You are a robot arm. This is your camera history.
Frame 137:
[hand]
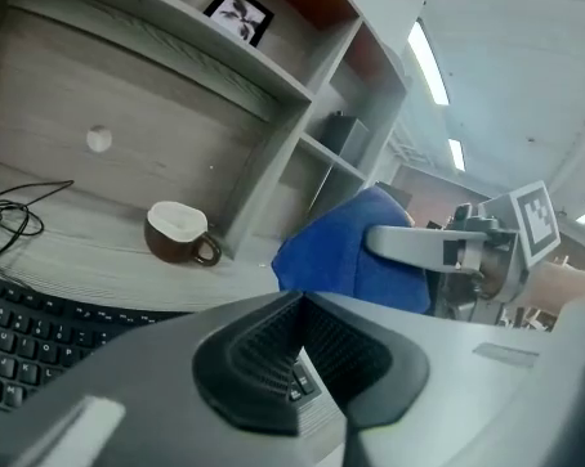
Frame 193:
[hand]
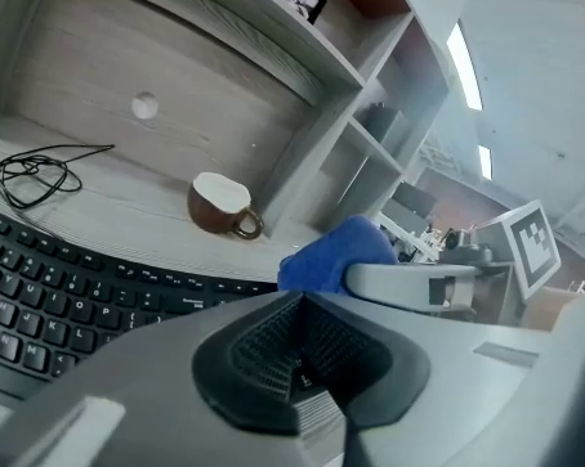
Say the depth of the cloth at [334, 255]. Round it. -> Around 6 inches
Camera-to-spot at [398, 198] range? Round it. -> Around 101 inches
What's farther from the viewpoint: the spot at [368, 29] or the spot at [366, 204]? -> The spot at [366, 204]
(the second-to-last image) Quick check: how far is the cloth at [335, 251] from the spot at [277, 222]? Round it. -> Around 17 inches
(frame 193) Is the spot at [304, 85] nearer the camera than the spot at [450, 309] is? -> No
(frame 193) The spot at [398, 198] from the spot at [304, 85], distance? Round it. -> Around 107 inches
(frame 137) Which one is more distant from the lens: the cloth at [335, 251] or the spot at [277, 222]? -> The spot at [277, 222]
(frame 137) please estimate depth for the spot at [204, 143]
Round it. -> Around 14 inches
